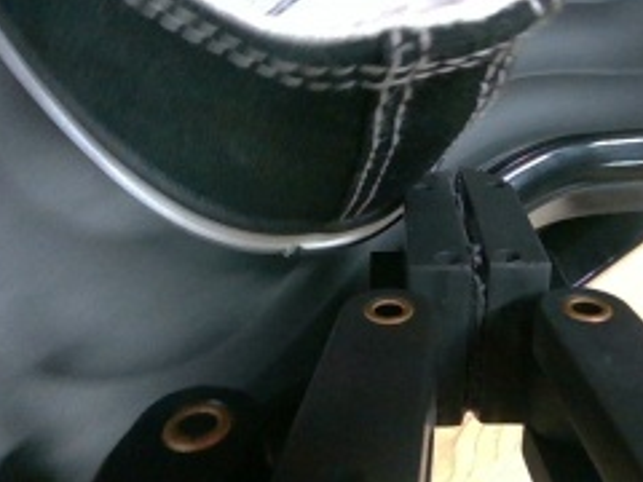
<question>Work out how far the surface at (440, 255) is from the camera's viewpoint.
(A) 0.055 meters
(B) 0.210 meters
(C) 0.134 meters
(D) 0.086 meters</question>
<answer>D</answer>
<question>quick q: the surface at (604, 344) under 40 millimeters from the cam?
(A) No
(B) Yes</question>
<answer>A</answer>
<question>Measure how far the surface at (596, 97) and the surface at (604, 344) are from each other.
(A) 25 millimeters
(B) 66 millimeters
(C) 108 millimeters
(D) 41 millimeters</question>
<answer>C</answer>
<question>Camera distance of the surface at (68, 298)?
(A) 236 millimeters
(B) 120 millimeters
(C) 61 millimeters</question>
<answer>B</answer>
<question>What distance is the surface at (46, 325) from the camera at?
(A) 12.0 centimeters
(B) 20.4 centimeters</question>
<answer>A</answer>
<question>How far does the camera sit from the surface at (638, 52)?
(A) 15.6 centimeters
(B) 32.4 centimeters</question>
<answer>A</answer>
